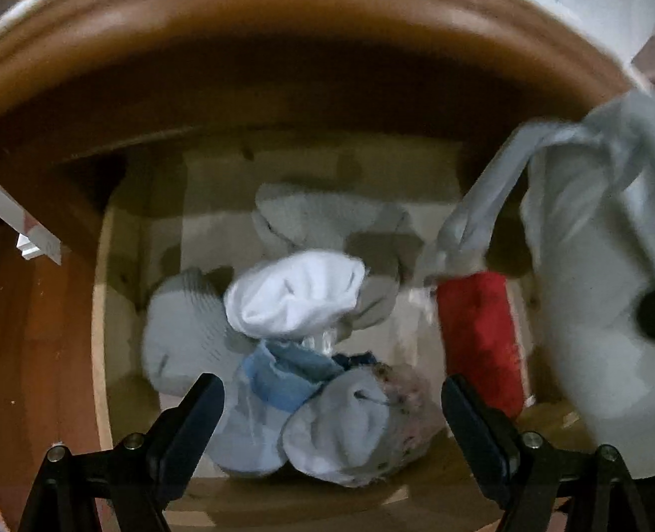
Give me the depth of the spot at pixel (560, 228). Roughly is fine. 4 in
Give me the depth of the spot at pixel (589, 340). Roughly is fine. 4 in
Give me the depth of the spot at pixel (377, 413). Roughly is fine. 5 in
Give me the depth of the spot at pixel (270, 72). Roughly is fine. 4 in
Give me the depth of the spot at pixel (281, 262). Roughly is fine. 6 in
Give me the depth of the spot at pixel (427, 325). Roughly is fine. 10 in
